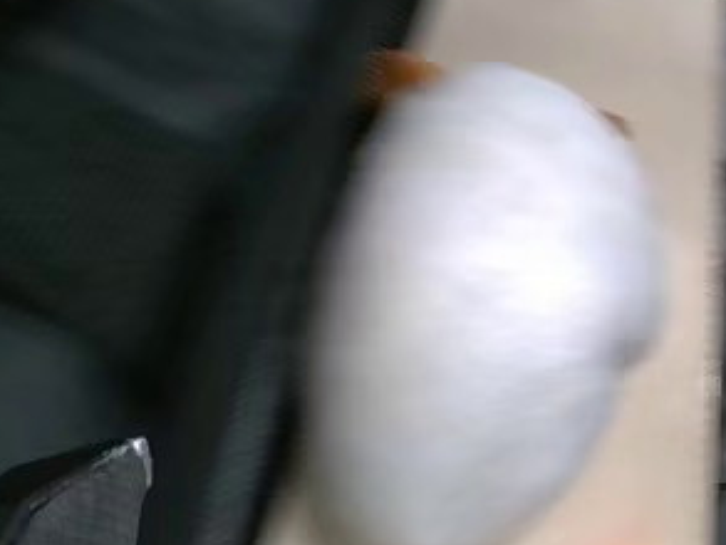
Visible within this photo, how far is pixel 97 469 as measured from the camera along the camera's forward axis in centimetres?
8.7

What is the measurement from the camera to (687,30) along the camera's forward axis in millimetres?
325

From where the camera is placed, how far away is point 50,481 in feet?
0.26

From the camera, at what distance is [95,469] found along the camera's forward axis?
87mm
